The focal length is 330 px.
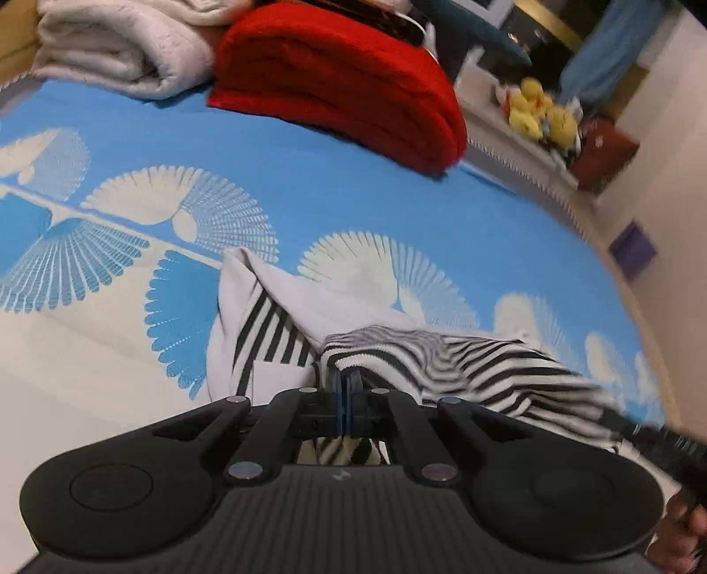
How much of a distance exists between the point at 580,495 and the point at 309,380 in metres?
0.254

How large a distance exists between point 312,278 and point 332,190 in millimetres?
186

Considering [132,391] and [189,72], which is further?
[189,72]

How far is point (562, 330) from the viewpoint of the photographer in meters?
0.526

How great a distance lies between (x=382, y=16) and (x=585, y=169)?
3.967 ft

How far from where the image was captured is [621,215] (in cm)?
108.9

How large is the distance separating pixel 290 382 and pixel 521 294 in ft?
1.490

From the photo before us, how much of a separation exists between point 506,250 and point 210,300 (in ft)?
1.830

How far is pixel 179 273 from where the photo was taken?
0.983 ft

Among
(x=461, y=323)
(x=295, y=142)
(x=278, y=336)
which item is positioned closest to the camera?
(x=278, y=336)

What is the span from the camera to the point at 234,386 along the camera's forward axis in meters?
0.249

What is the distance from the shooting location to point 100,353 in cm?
22.3

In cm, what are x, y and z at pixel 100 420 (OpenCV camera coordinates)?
(-19.2, 9.7, 19.3)

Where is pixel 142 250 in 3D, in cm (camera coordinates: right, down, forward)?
(-21.0, -4.9, 29.5)

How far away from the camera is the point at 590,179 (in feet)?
3.717

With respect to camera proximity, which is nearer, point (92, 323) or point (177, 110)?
point (92, 323)

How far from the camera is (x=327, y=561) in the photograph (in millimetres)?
38

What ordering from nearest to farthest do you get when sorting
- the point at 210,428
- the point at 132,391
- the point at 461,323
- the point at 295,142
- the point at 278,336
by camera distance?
the point at 210,428 < the point at 132,391 < the point at 278,336 < the point at 461,323 < the point at 295,142

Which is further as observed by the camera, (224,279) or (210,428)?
(224,279)

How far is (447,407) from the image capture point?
0.091m

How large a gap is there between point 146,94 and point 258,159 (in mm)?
294

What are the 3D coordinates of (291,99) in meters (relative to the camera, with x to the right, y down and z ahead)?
(-0.103, -0.387, 0.556)

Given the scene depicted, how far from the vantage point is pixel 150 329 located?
0.838 ft
